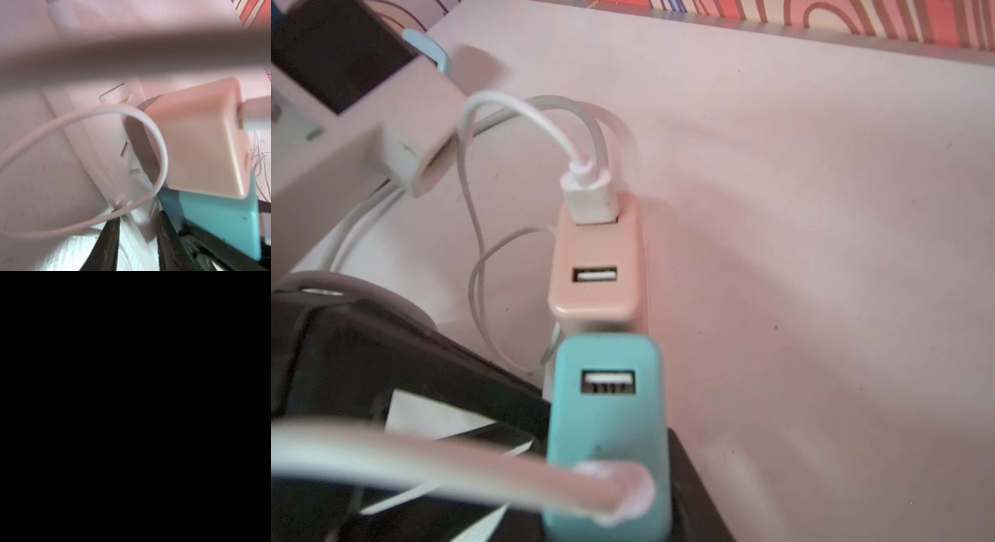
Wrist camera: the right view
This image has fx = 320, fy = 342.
camera-to-teal charger @ x=606, y=424 distance	7.2 centimeters
the pink charger @ x=595, y=267 camera distance	9.1 centimeters
excess range of pixel x=635, y=53 relative to pixel x=951, y=259	12.5 centimeters
distance from the teal charger @ x=606, y=424 to pixel x=634, y=503	1.5 centimeters
camera proximity pixel x=585, y=283 vs pixel x=886, y=502	pixel x=585, y=283
